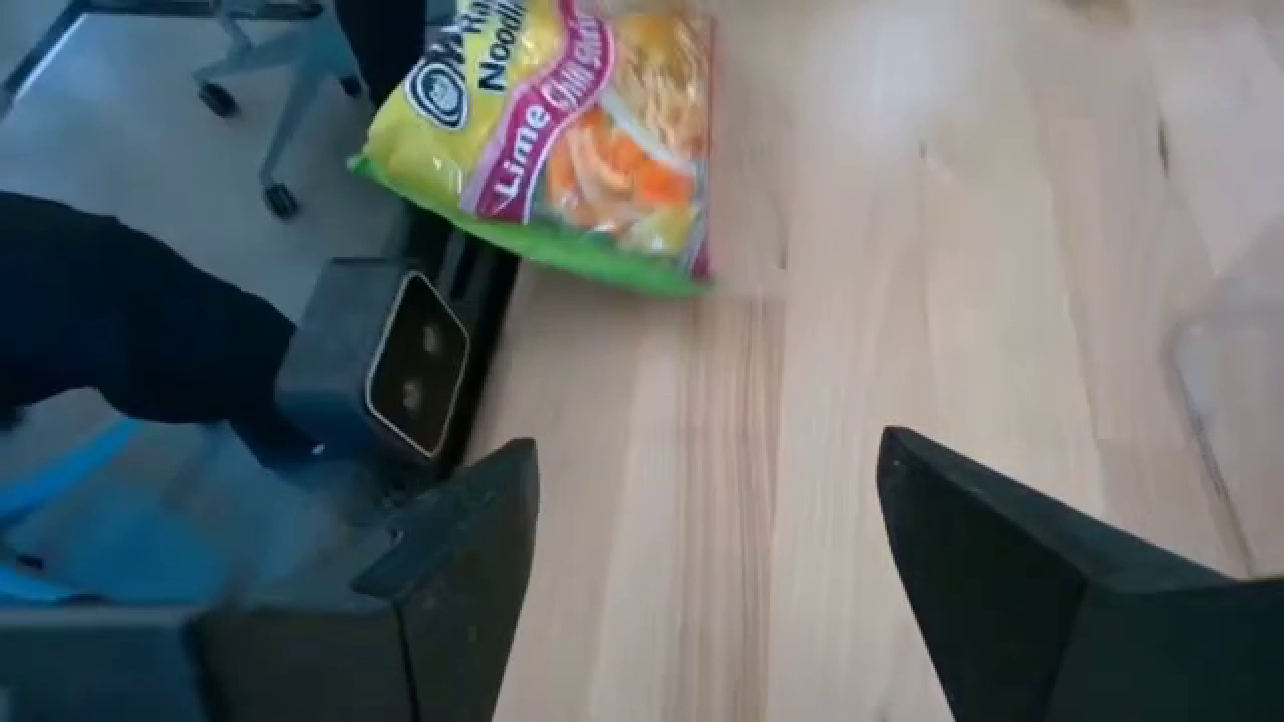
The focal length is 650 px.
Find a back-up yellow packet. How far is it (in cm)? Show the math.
Location: (542, 127)
Endpoints: (375, 118), (708, 156)
Size in the image = √((708 − 375)² + (156 − 118)²) = 335 px
Real size ≈ 10.2 cm
Depth = focal length × real size ÷ size in the image = 650 × 10.2 ÷ 335 = 19.8 cm
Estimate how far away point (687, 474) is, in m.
0.20
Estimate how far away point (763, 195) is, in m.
0.24
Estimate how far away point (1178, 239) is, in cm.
22.2
